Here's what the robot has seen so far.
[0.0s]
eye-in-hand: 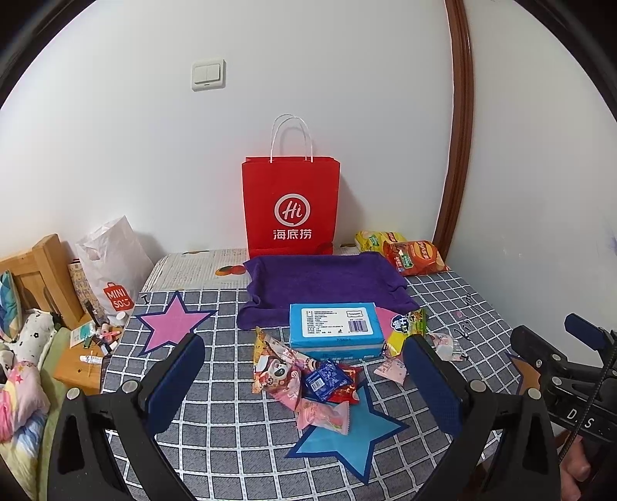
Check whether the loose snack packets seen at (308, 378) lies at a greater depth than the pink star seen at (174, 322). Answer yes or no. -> no
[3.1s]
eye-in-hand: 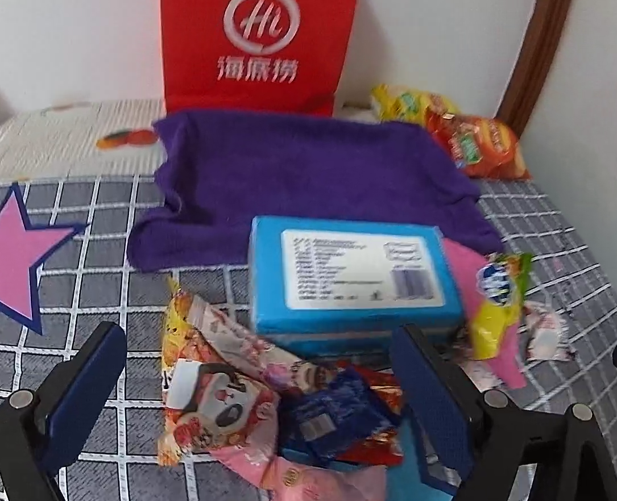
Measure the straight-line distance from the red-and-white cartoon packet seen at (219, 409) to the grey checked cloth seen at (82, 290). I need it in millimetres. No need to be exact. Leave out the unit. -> 165
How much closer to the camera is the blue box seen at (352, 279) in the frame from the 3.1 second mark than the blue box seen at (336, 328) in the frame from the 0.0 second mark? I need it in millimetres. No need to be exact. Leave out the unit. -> 136
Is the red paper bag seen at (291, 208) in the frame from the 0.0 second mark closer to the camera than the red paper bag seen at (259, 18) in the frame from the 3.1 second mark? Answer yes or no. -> no
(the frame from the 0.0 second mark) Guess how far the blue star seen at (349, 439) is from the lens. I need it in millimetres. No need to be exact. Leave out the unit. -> 253
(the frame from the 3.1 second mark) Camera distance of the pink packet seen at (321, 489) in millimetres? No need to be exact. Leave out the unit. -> 171
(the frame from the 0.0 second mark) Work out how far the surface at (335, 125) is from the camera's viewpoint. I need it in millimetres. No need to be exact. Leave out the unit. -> 558
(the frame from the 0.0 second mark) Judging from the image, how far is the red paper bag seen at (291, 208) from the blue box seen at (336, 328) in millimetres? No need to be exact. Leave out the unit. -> 303
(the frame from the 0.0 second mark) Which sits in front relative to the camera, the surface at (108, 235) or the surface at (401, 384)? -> surface at (401, 384)
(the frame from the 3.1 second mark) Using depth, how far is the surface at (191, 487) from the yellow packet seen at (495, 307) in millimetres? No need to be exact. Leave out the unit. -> 234
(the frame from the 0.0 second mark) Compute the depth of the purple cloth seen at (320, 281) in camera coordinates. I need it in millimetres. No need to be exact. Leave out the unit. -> 559
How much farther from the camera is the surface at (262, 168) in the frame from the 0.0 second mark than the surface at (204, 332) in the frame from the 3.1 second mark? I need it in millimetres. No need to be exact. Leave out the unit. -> 296
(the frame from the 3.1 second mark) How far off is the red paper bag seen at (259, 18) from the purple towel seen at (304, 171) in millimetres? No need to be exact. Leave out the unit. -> 183
